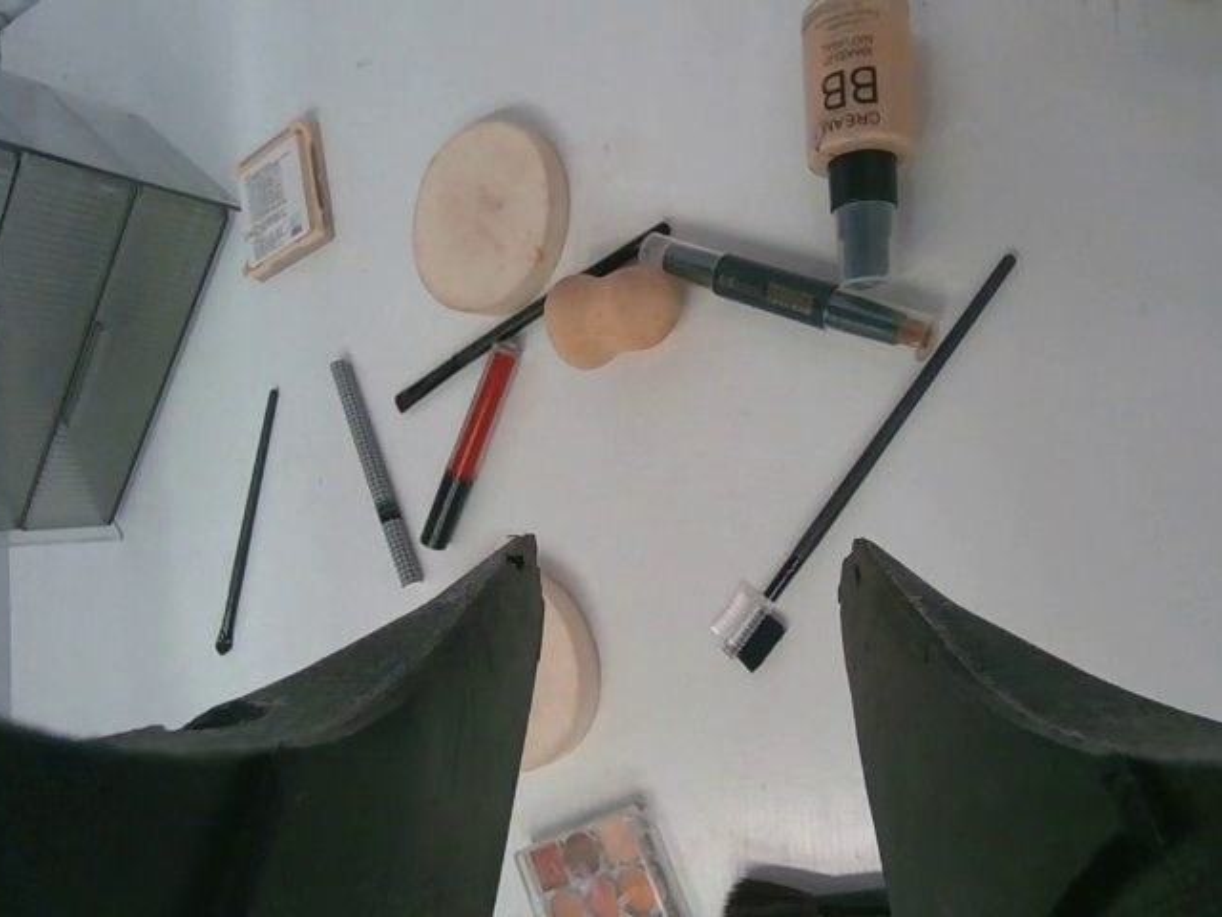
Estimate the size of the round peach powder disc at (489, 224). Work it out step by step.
True size ≈ 8.6 cm
Opposite edges: (477, 311), (504, 122)
Apparent size = √((504 - 477)² + (311 - 122)²) = 191 px
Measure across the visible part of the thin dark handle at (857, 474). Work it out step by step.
True size ≈ 14.8 cm
Opposite edges: (769, 599), (1013, 255)
Apparent size = √((1013 - 769)² + (599 - 255)²) = 422 px
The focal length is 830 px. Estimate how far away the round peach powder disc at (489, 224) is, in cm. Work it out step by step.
Distance from the camera = focal length × true size / apparent size = 830 × 8.6 / 191 = 37.4 cm
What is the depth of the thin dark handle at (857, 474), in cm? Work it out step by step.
Distance from the camera = focal length × true size / apparent size = 830 × 14.8 / 422 = 29.1 cm
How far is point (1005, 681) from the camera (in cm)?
8.5
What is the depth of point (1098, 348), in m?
0.258
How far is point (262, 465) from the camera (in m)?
0.480
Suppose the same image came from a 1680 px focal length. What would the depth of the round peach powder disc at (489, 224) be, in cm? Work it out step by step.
Distance from the camera = focal length × true size / apparent size = 1680 × 8.6 / 191 = 75.6 cm
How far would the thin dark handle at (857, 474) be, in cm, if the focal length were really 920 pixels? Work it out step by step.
Distance from the camera = focal length × true size / apparent size = 920 × 14.8 / 422 = 32.3 cm
